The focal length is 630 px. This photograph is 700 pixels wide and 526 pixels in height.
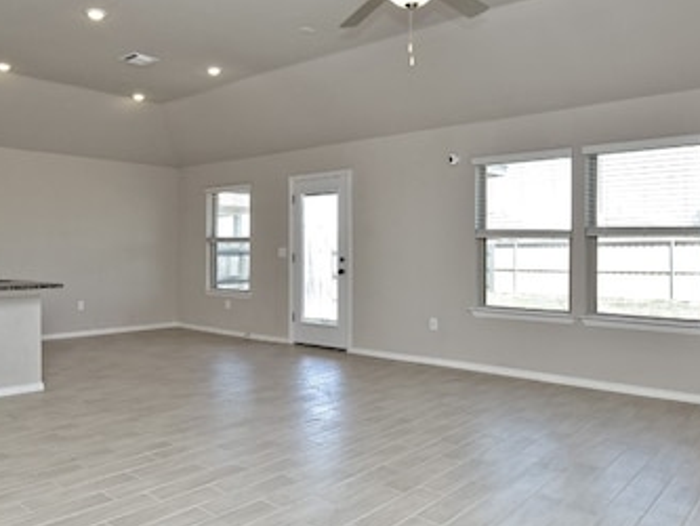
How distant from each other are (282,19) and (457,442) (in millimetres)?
3424

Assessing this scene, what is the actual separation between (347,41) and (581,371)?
3.62 m

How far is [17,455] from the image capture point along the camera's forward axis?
345cm

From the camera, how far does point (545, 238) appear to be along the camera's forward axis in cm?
627

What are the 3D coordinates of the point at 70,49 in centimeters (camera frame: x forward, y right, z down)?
(545, -261, -200)

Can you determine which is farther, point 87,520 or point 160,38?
point 160,38

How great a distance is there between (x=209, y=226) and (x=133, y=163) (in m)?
1.46

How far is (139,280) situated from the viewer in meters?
8.91

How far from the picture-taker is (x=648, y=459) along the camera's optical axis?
4.06m

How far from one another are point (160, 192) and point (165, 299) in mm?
1648

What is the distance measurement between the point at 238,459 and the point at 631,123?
4379 millimetres

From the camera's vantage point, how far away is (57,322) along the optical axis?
25.8ft

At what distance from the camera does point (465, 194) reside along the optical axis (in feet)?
21.9

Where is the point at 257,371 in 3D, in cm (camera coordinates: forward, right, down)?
(621, -95, 108)

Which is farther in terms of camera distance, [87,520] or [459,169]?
[459,169]

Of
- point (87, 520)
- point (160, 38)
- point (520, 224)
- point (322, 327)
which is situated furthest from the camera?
point (322, 327)

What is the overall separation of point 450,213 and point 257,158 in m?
2.94

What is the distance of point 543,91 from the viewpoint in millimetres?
5955

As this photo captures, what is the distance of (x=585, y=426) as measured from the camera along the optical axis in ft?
15.5

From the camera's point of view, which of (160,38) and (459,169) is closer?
(160,38)

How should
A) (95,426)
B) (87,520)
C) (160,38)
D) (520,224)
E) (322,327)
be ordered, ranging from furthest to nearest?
(322,327) → (520,224) → (160,38) → (95,426) → (87,520)

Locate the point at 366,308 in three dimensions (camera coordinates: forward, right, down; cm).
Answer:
(738, 15, 51)

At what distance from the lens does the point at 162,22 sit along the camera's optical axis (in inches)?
192
